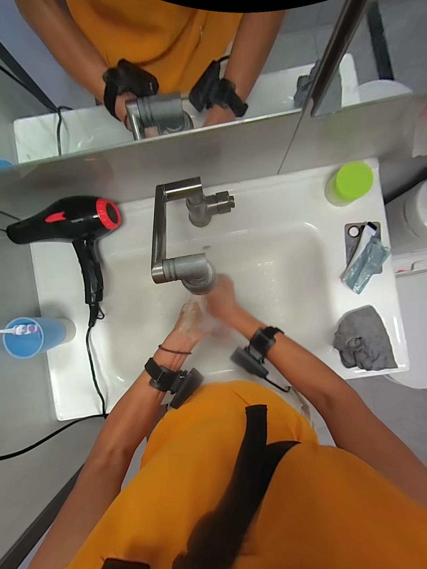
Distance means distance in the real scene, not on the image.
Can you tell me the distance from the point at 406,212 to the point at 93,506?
2.881 feet

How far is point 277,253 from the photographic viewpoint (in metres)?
0.556

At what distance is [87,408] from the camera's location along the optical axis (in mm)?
506

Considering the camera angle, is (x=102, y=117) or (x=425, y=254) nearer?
(x=102, y=117)

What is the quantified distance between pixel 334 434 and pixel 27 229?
0.640 m

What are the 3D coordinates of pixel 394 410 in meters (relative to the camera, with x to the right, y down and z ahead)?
(1.011, 0.713, 1.132)

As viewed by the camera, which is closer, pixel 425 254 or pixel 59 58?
pixel 59 58

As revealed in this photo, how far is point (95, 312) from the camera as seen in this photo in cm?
47.1

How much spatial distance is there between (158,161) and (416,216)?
25.76 inches

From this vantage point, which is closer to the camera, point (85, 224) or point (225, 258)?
point (85, 224)

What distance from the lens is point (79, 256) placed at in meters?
0.445

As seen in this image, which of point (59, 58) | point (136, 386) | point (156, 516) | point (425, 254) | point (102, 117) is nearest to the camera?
point (156, 516)

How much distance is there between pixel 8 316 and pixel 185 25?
1.960 feet

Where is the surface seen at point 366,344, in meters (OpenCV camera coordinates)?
(0.317, 0.129, 0.432)

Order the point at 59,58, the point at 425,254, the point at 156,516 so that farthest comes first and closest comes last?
1. the point at 425,254
2. the point at 59,58
3. the point at 156,516

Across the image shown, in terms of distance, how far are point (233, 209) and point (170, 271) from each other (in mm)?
318

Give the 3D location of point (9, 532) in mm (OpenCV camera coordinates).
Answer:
(-347, 422, 326)

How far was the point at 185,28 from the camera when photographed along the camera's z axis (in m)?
0.374

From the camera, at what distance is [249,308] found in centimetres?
62.8

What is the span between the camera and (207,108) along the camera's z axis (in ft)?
1.431

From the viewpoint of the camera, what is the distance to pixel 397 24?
4.445ft

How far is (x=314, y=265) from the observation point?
51.1 centimetres

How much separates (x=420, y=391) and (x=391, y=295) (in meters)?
1.159
